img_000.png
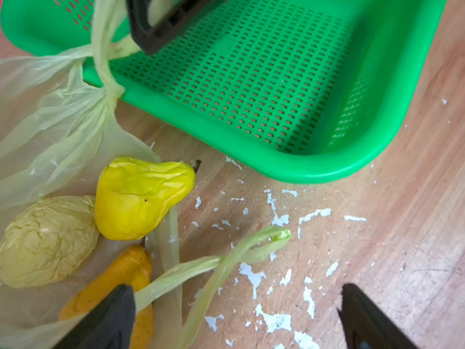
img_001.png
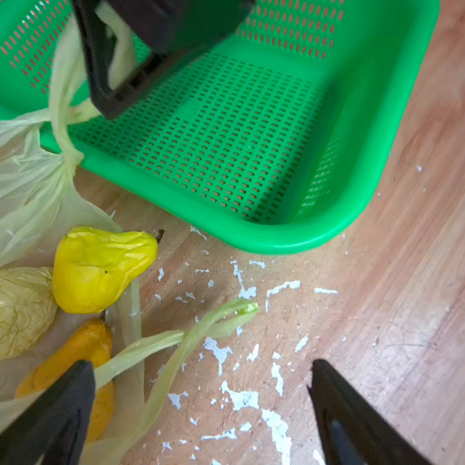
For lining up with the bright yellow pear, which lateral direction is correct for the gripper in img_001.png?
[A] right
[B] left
B

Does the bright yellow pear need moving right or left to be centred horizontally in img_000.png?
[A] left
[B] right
B

